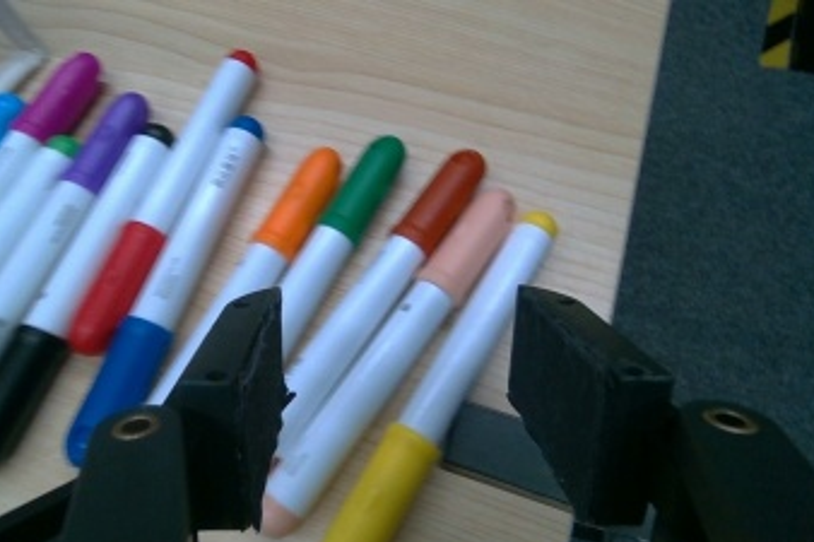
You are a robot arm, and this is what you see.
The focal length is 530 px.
**Question:** The white marker near column 302, row 475 from the yellow-capped marker near column 376, row 504, distance?
**Answer:** Roughly 23 mm

**Question:** How long is the white marker near column 302, row 475, measured along its longest visible side?
**Answer:** Roughly 137 mm

**Question:** Planning a pinch grasp on the white marker near column 302, row 475: how wide is it?
**Answer:** Roughly 15 mm

